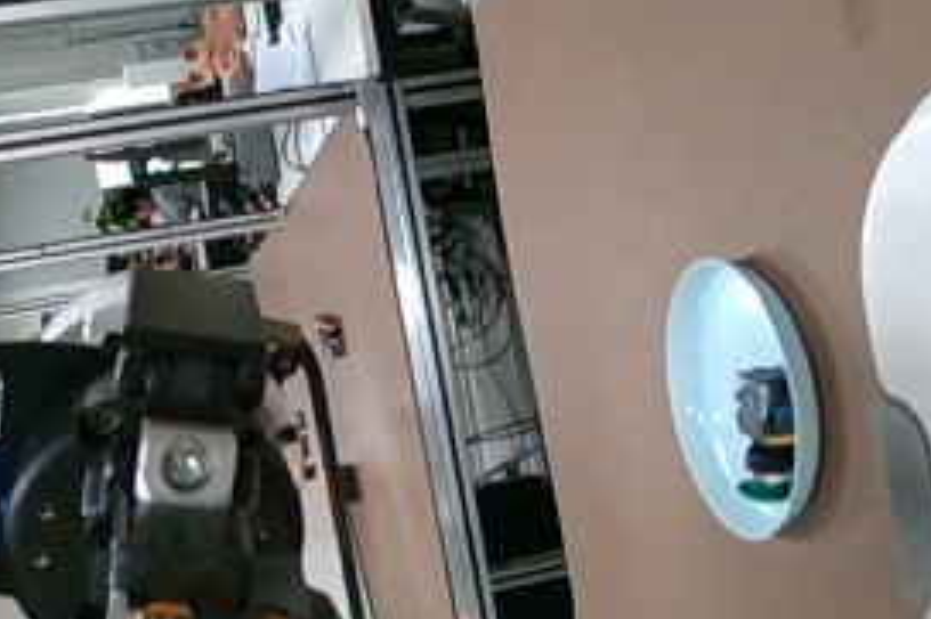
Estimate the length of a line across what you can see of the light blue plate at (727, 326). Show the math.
Real span ≈ 18.0 cm
Edge pixels: (716, 263), (770, 534)
Span in the image = √((770 - 716)² + (534 - 263)²) = 276 px
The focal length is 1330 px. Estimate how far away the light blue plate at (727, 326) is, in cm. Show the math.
Depth = focal length · real span / span in the image = 1330 · 18.0 / 276 = 86.7 cm
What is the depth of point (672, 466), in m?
1.035
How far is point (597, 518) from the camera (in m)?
1.246
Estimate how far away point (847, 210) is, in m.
0.719
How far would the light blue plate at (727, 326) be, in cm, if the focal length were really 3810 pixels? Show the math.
Depth = focal length · real span / span in the image = 3810 · 18.0 / 276 = 248.5 cm
